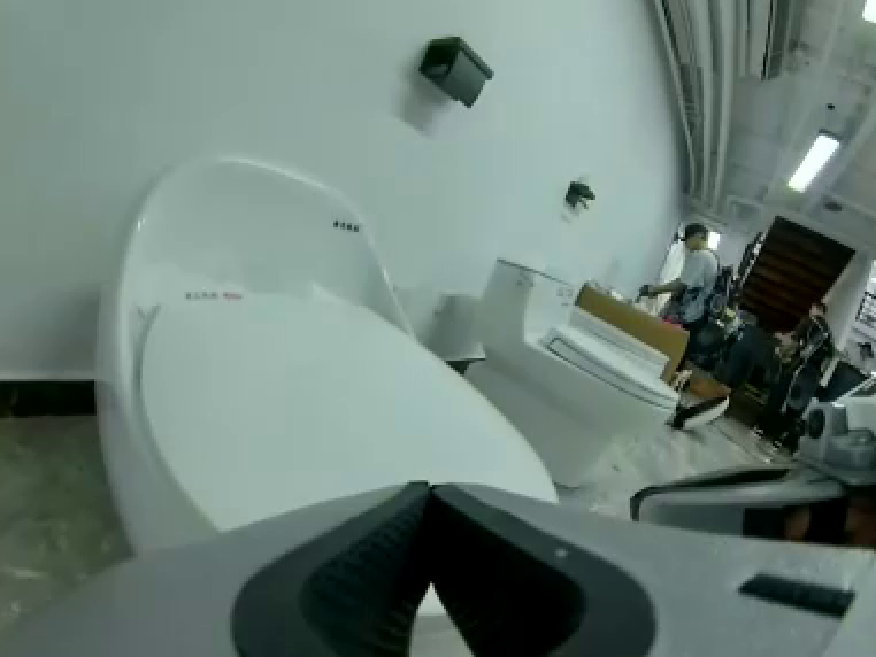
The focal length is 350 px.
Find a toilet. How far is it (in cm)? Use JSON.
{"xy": [578, 387], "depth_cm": 99.4}
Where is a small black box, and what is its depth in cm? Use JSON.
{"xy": [449, 60], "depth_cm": 77.2}
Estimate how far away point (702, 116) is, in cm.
246.0
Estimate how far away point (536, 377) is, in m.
1.09
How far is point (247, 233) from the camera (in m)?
0.44
